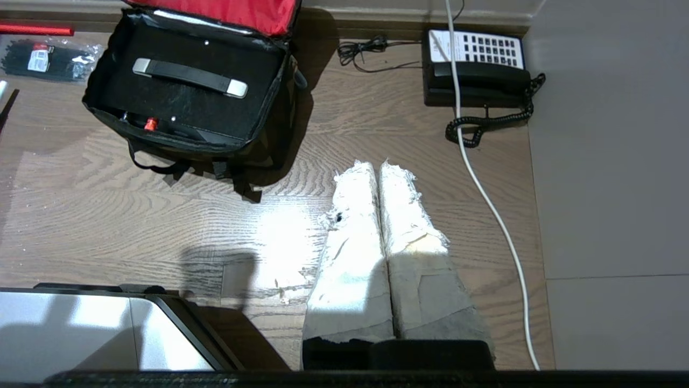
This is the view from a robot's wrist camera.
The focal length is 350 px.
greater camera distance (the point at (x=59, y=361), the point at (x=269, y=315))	The point at (x=269, y=315).
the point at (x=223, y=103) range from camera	22.6 in.
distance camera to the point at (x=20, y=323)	15.5 in.
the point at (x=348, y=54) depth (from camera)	30.3 in.
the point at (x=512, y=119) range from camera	28.1 in.
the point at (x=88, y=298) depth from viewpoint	15.5 in.
